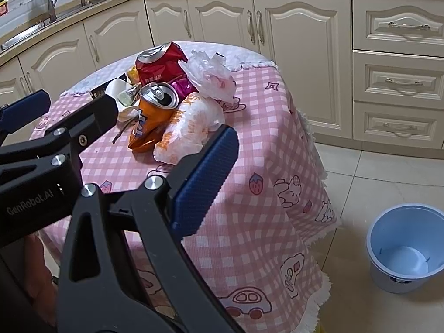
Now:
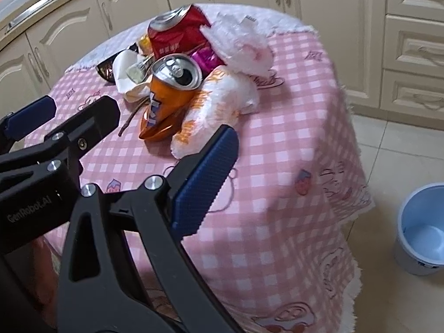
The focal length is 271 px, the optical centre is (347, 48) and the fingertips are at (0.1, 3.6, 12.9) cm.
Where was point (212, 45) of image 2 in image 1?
[187, 76]
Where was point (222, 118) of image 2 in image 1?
[193, 132]
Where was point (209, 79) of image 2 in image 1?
[184, 102]
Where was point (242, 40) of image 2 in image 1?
[210, 72]
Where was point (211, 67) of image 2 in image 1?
[187, 94]
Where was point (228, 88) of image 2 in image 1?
[198, 109]
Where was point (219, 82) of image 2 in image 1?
[192, 104]
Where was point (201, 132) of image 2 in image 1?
[177, 141]
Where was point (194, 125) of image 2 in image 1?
[171, 136]
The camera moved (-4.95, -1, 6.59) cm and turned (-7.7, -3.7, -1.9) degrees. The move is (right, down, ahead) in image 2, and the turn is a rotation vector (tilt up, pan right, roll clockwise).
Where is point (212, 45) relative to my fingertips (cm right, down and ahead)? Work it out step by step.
In image 1: (187, 76)
Lens distortion: too large to triangulate
Depth by eye ~ 26.8 cm
Right of the camera ~ -14.6 cm
Down from the camera ~ -0.3 cm
Offset = (right, down, depth) - fingertips = (-14.6, -0.3, 26.8) - (0.1, 3.6, 12.9) = (-14.7, -3.9, 13.9) cm
Between the fingers? no
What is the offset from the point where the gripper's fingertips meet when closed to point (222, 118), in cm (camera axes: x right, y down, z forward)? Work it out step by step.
In image 1: (193, 132)
Lens distortion: too large to triangulate
Depth by eye ~ 22.5 cm
Right of the camera ~ -11.6 cm
Down from the camera ~ 6.5 cm
Offset = (right, down, depth) - fingertips = (-11.6, 6.5, 22.5) - (0.1, 3.6, 12.9) = (-11.7, 2.9, 9.6) cm
Between the fingers? no
